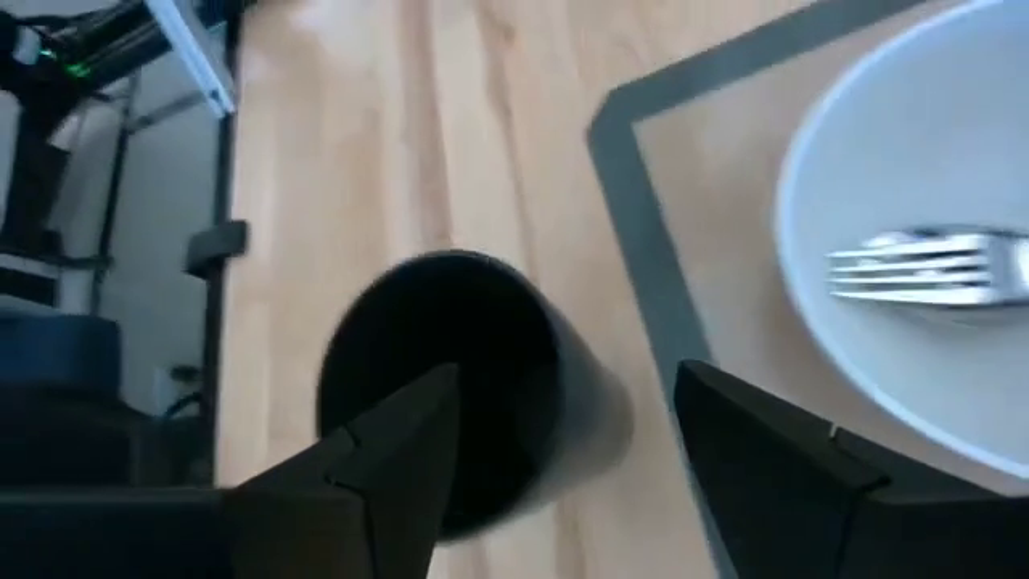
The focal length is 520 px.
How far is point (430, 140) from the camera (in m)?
0.321
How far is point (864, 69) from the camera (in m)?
0.169
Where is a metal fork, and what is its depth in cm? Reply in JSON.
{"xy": [959, 266], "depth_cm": 18.4}
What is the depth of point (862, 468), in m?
0.062
